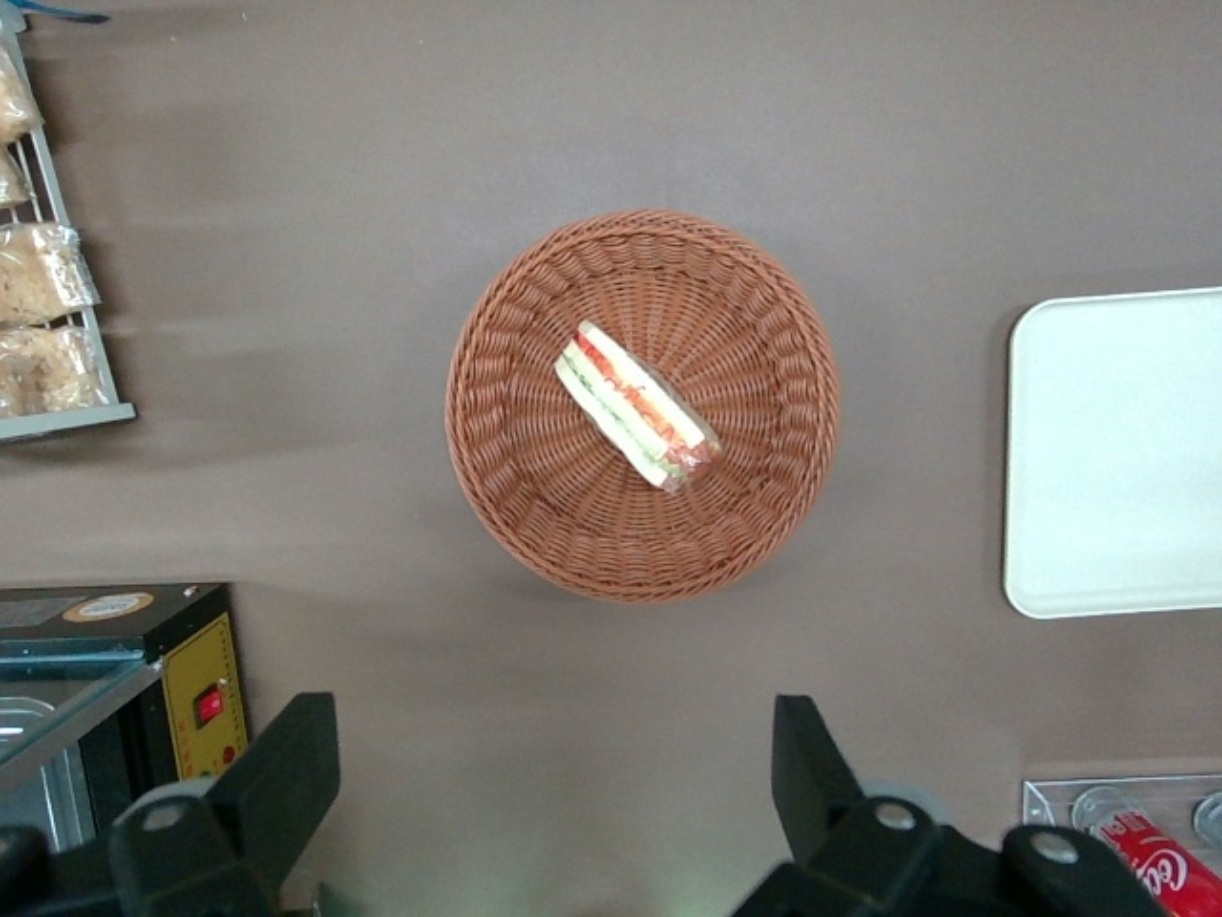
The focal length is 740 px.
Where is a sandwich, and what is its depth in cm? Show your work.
Pixel: (634, 404)
Edges: (603, 435), (660, 378)
Size in pixels = sqrt((660 - 603)^2 + (435 - 378)^2) = 81 px
Actual size: about 5.5 cm
Depth = focal length * actual size / size in pixels = 740 * 5.5 / 81 = 50.2 cm
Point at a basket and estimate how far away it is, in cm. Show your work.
Pixel: (514, 480)
Edges: (504, 546), (782, 268)
Size in pixels = sqrt((782 - 504)^2 + (546 - 268)^2) = 393 px
Actual size: about 29.2 cm
Depth = focal length * actual size / size in pixels = 740 * 29.2 / 393 = 55.0 cm
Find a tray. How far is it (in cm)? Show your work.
Pixel: (1116, 451)
Edges: (1112, 295), (1112, 614)
Size in pixels = 614 - 295 = 319 px
Actual size: about 26.8 cm
Depth = focal length * actual size / size in pixels = 740 * 26.8 / 319 = 62.2 cm
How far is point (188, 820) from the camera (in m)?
0.105
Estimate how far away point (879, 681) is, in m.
0.648
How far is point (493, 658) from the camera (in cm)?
65.0
